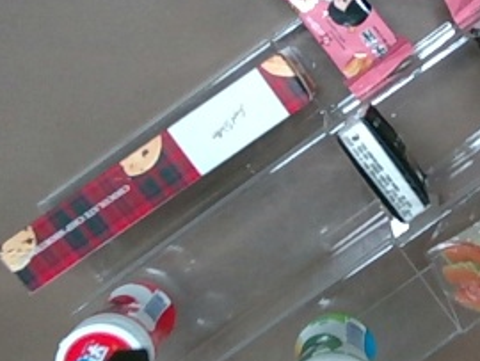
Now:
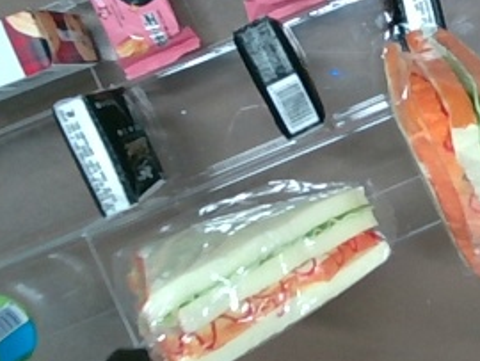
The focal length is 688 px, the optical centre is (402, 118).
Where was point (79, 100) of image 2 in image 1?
[360, 124]
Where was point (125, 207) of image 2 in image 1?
[420, 210]
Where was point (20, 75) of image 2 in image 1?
[285, 115]
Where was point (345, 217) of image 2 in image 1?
out of view
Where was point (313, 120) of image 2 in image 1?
out of view
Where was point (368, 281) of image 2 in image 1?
out of view
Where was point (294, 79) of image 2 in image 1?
out of view
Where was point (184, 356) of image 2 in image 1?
out of view
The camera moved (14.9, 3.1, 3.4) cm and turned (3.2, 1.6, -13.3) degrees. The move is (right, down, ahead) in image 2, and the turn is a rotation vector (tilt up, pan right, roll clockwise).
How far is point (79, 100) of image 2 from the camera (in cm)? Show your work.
Match in image 1: (360, 124)
Lens distortion: small
Without the rotation = (360, 124) rotated by (-3.2, -1.6, 13.3) degrees = (336, 150)
Parallax in x = 336 - 79 = 257 px
Pixels from centre = 336 - 402 = -66 px
Depth = (focal length * move right - pixels from centre * move ahead) / parallax = (688 * 14.9 - (-66) * 3.4) / 257 = (10251.2 - (-224.4)) / 257 = 10475.6 / 257 = 40.8 cm
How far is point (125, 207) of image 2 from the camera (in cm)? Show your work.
Match in image 1: (420, 210)
Lens distortion: small
Without the rotation = (420, 210) rotated by (-3.2, -1.6, 13.3) degrees = (375, 249)
Parallax in x = 375 - 125 = 250 px
Pixels from centre = 375 - 402 = -27 px
Depth = (focal length * move right - pixels from centre * move ahead) / parallax = (688 * 14.9 - (-27) * 3.4) / 250 = (10251.2 - (-91.8)) / 250 = 10343 / 250 = 41.4 cm
